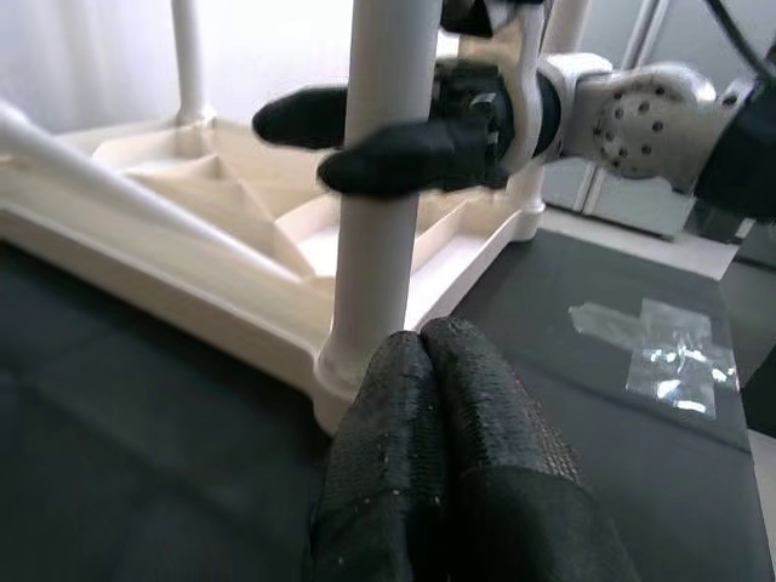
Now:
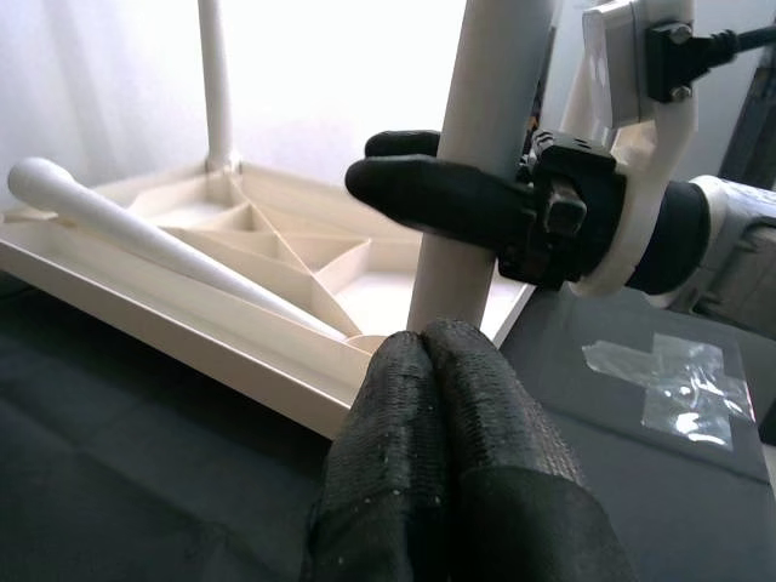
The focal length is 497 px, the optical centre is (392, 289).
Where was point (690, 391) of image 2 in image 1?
[676, 357]
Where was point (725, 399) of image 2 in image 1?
[711, 367]
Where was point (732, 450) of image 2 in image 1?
[715, 417]
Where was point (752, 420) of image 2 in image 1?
[736, 388]
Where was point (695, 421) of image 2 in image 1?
[679, 387]
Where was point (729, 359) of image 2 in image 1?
[717, 328]
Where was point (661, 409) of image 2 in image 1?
[646, 374]
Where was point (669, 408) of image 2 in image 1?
[654, 373]
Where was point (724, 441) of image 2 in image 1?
[707, 408]
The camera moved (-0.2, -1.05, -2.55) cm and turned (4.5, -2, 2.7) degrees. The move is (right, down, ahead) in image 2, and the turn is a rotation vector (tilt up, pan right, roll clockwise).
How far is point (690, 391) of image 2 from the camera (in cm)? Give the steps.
Same point in image 1: (676, 357)
Lens distortion: small
Corrected for the turn = (676, 357) rotated by (-4.5, 2, -2.7) degrees = (707, 385)
Parallax in x = 707 − 690 = 17 px
Pixels from centre = 707 − 392 = 315 px
Depth = (focal length × move right − pixels from centre × move ahead) ÷ parallax = (497 × (-0.2) − 315 × (-2.55)) ÷ 17 = (-99.4 − (-803.25)) ÷ 17 = 703.85 ÷ 17 = 41.4 cm
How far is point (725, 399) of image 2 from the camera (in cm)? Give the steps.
Same point in image 1: (711, 367)
Lens distortion: small
Corrected for the turn = (711, 367) rotated by (-4.5, 2, -2.7) degrees = (745, 394)
Parallax in x = 745 − 725 = 20 px
Pixels from centre = 745 − 392 = 353 px
Depth = (focal length × move right − pixels from centre × move ahead) ÷ parallax = (497 × (-0.2) − 353 × (-2.55)) ÷ 20 = (-99.4 − (-900.15)) ÷ 20 = 800.75 ÷ 20 = 40.0 cm
